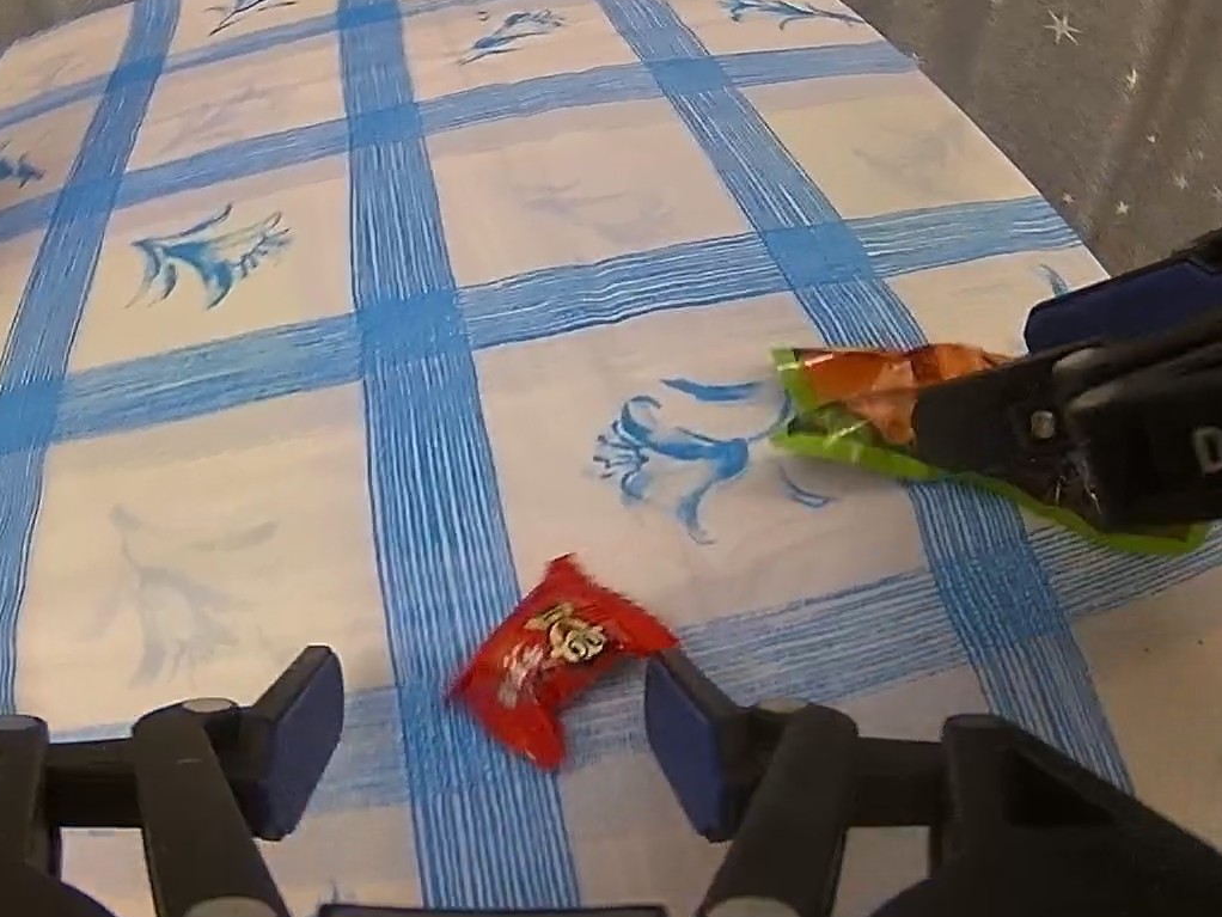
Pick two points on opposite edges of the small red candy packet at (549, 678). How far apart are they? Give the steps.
Real size: about 3.7 cm
Endpoints: (496, 742), (621, 595)
Size in the image = sqrt((621 - 496)^2 + (742 - 595)^2) = 193 px
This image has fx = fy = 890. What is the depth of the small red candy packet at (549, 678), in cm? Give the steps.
Distance from the camera = focal length * real size / size in the image = 890 * 3.7 / 193 = 17.1 cm
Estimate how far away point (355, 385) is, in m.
0.222
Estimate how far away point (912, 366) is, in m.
0.180
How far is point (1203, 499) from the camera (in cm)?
9.1
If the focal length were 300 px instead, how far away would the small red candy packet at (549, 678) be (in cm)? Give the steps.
Distance from the camera = focal length * real size / size in the image = 300 * 3.7 / 193 = 5.8 cm
